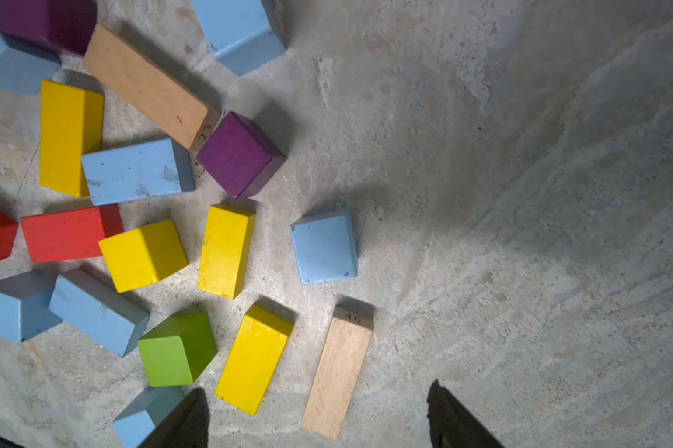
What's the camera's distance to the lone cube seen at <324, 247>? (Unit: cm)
Depth: 14.9 centimeters.
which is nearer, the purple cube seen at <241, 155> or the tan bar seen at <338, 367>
The purple cube, it seems.
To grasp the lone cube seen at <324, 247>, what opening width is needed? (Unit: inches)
1.2 inches or so.
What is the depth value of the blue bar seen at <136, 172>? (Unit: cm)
17.2 centimeters, roughly.
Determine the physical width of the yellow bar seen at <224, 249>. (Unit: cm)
Around 2.8 centimeters across.
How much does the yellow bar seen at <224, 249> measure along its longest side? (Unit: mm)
close to 52 millimeters
